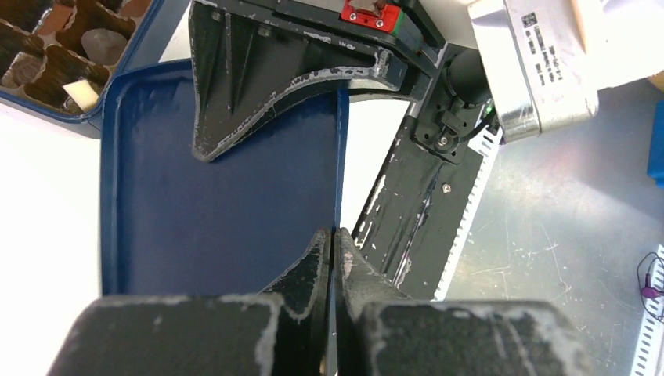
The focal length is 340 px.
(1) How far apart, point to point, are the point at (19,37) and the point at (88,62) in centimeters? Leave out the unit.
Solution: 4.5
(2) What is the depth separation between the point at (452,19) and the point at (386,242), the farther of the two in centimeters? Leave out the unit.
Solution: 25.1
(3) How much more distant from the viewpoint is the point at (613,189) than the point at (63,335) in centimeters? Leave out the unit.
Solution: 23.0
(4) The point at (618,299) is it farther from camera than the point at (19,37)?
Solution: Yep.
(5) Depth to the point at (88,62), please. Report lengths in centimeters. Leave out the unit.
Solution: 24.8
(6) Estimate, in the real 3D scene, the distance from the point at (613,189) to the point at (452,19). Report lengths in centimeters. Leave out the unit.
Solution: 53.5
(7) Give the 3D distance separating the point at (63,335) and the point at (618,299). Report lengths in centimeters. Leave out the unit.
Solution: 66.0
